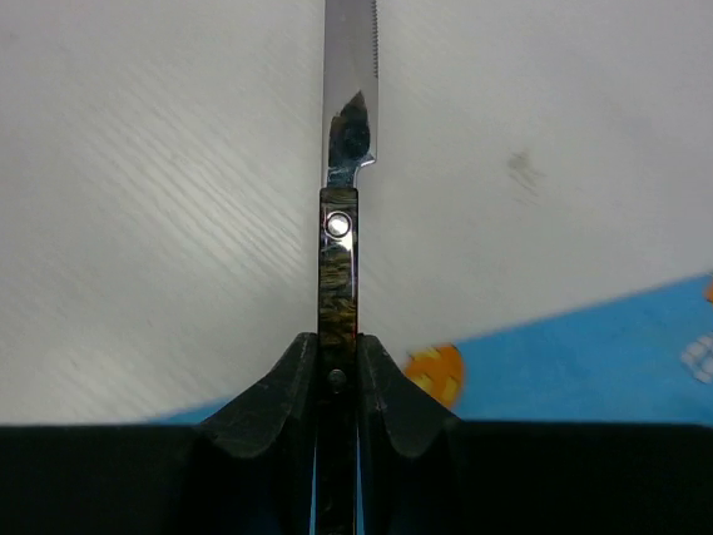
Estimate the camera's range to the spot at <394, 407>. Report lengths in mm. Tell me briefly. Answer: Along the camera's viewing axis, the spot at <394, 407> is 87 mm out.
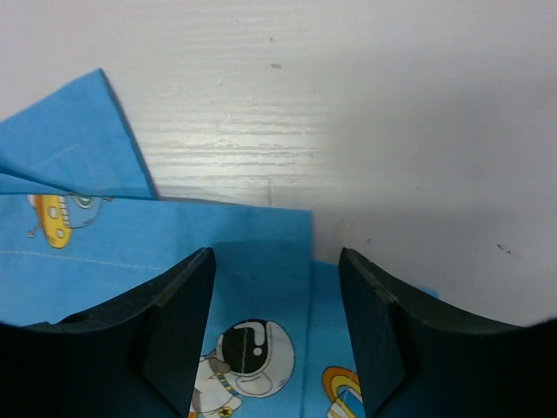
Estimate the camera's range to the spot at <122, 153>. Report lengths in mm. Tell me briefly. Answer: Along the camera's viewing axis, the spot at <122, 153> is 161 mm out.
